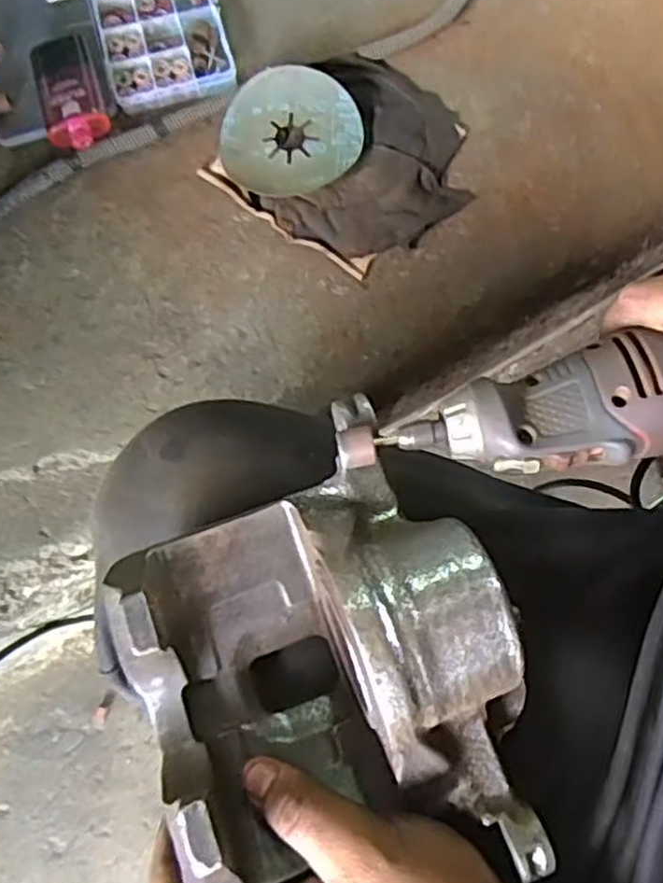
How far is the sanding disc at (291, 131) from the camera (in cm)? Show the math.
Endpoints: (220, 131), (364, 131)
True size ≈ 11.3 cm
Apparent size = 364 - 220 = 144 px
Focal length ≈ 740 px
Distance from the camera = focal length * true size / apparent size = 740 * 11.3 / 144 = 58.1 cm
